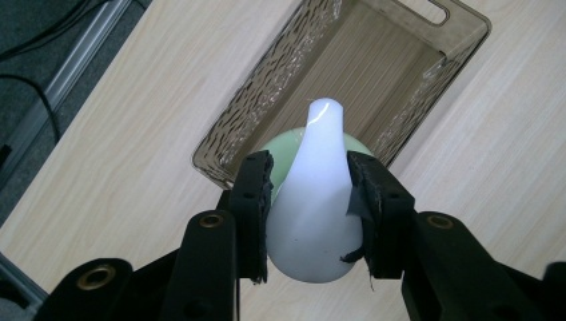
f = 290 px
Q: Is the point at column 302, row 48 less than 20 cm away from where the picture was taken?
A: no
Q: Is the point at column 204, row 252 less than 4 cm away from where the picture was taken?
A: no
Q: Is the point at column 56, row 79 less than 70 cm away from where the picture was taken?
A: no
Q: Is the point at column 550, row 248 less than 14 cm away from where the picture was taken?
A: no
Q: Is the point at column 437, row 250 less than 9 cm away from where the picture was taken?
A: yes
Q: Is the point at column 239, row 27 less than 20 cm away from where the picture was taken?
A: no
